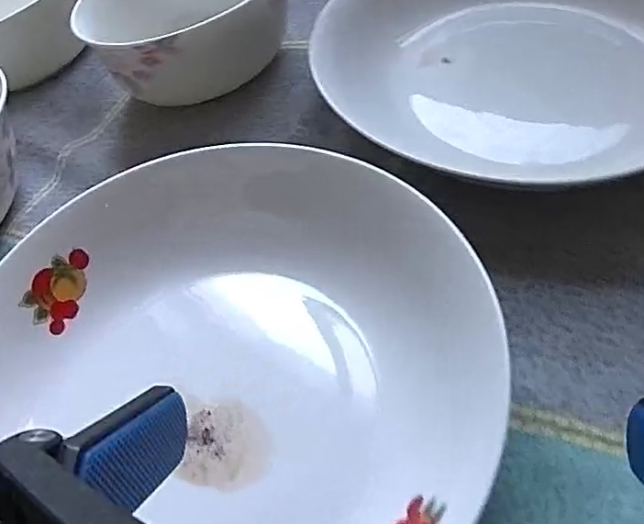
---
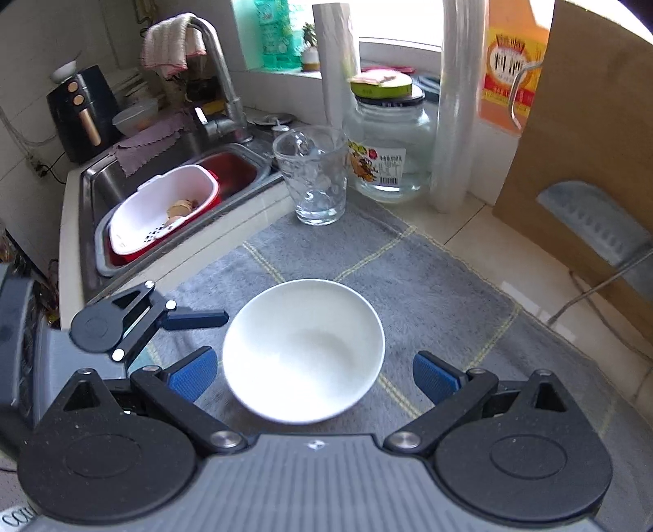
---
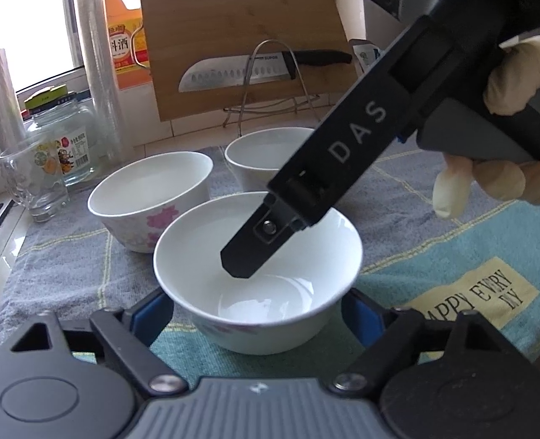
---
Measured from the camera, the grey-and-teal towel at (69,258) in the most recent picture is 25.6 cm away.
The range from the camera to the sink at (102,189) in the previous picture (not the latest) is 69.4 cm.
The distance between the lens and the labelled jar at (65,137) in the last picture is 37.3 cm.
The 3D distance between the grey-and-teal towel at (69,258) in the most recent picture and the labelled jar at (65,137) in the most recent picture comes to 22.4 cm.
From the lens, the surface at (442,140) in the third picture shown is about 12.5 cm away.
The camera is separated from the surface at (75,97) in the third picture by 39.2 cm.
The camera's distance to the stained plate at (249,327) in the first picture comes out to 22.6 cm.
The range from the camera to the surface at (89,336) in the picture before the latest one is 16.8 cm.
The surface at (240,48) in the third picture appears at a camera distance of 45.6 cm.
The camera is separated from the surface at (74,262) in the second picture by 40.9 cm.
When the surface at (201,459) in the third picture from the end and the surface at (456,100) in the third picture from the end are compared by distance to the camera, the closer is the surface at (201,459) in the third picture from the end.
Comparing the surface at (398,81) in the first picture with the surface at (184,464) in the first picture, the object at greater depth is the surface at (398,81) in the first picture.
